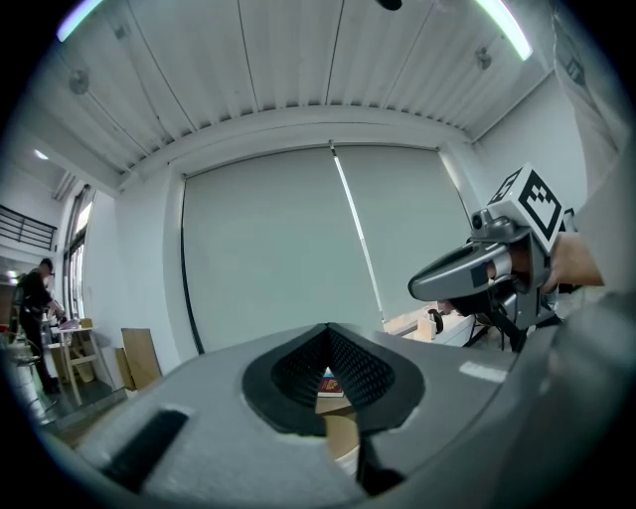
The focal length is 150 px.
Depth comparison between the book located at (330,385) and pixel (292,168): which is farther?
pixel (292,168)
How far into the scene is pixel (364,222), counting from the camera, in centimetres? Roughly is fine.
137 centimetres, roughly.
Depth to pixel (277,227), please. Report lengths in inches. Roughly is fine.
Its depth is about 51 inches.
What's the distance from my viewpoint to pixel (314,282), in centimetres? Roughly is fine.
About 124 centimetres from the camera.
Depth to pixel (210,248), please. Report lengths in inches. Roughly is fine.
Depth: 47 inches.
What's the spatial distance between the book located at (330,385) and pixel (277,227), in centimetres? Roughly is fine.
It comes to 127 centimetres.
